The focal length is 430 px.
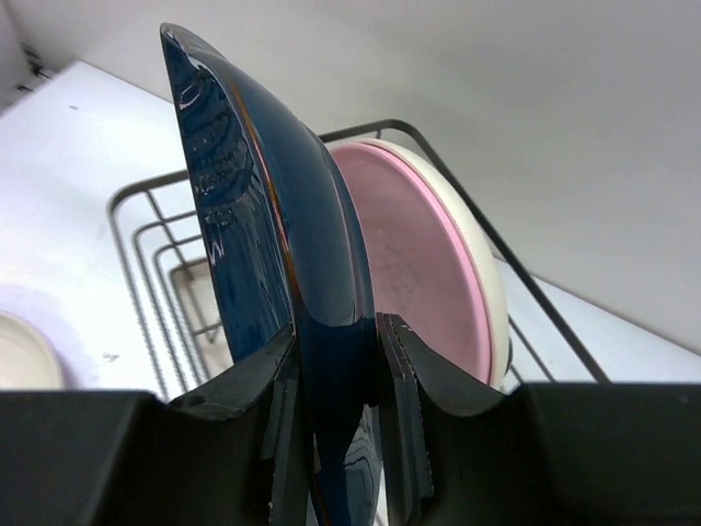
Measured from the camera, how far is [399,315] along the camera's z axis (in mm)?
298

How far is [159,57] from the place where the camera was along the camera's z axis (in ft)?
1.57

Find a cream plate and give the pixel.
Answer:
[490,287]

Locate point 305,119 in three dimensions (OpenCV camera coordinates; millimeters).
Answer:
(-44, -151, 459)

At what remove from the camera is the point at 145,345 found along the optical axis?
380mm

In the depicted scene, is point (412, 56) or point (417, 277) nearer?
point (417, 277)

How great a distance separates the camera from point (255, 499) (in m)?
0.06

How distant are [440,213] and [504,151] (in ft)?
0.71

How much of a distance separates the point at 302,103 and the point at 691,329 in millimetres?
470

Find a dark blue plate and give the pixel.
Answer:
[252, 197]

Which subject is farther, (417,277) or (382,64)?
(382,64)

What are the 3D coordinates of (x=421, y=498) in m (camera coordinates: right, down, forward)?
(0.011, 0.035, 0.063)

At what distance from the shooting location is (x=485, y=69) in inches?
13.29

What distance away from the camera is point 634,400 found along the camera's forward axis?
0.106ft

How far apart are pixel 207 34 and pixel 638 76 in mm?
379

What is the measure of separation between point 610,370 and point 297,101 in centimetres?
42.7

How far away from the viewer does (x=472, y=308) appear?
203mm

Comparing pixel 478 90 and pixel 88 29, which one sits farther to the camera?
pixel 88 29

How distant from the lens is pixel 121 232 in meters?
0.43

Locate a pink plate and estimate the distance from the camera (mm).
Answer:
[422,263], 260 mm

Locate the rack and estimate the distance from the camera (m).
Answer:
(140,273), 0.411 m
